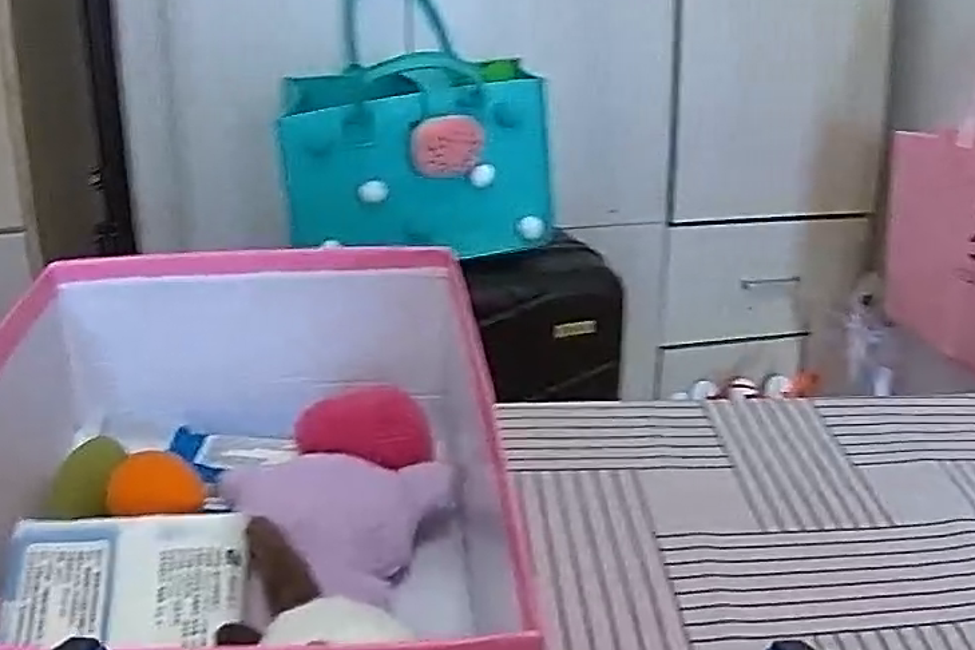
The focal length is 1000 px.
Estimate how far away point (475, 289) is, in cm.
109.8
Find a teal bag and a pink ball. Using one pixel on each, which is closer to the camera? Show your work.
Teal bag: pixel (412, 162), depth ≈ 103.3 cm
Pink ball: pixel (365, 423), depth ≈ 45.2 cm
Compare the depths: 45.2 < 103.3
Closer: pink ball
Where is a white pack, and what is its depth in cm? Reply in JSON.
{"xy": [119, 582], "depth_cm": 35.4}
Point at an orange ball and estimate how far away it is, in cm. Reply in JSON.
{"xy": [151, 480], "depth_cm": 41.4}
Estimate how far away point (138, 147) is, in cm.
115.7
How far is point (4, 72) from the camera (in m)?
1.176
